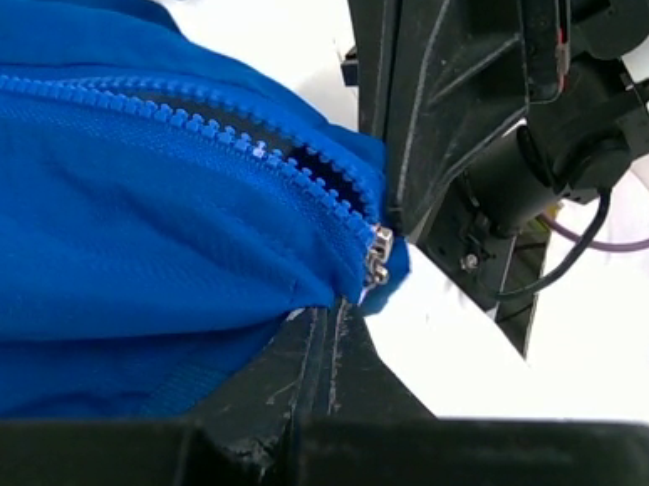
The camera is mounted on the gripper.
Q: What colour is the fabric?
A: Bright blue
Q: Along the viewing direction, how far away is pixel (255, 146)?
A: 144 millimeters
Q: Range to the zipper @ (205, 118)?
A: 147 millimeters
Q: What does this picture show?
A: A black gripper holds the end of a zippered fabric item over a white surface, with another black robotic arm or gripper beside it.
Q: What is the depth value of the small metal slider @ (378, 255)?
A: 153 millimeters
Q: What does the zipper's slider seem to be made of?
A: It seems to be made of metal.
